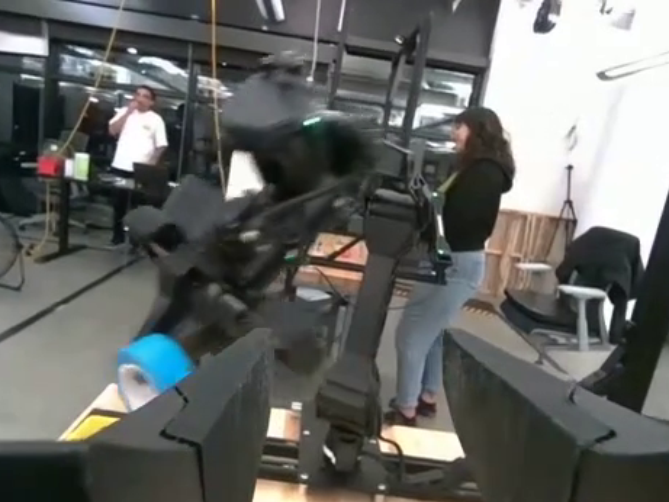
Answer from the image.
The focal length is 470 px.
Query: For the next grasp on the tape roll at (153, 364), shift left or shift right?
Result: left
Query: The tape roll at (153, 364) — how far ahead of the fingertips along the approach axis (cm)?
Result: 16.7
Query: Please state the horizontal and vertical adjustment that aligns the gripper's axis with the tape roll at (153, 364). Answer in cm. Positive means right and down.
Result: [-11.8, 10.9]
